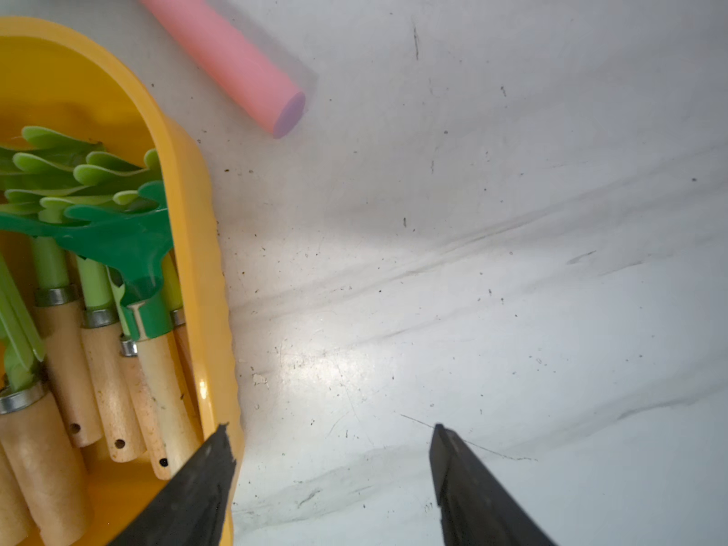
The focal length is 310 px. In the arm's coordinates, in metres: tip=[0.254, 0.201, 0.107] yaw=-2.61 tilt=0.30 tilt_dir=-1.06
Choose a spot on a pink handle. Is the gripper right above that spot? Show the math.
Pink handle: at (256, 84)
Where the gripper would land: (336, 335)
Gap right in the image ≈ -0.038 m
Gap up in the image ≈ 0.122 m
Image right, in the arm's axes = (cos(yaw), sin(yaw)) = (cos(-2.61), sin(-2.61)) = (-0.862, -0.507)
Image up, in the arm's axes = (-sin(yaw), cos(yaw)) = (0.507, -0.862)
Move = gap right × image right + gap up × image up = -0.038 × (-0.862, -0.507) + 0.122 × (0.507, -0.862) = (0.095, -0.086) m
Goal = tip + move = (0.254, 0.201) + (0.095, -0.086) = (0.349, 0.115) m
Length of the move = √(0.095² + (-0.086)²) = 0.128 m
Lined up (within 0.02 m)? 0.128 ≥ 0.02, so no
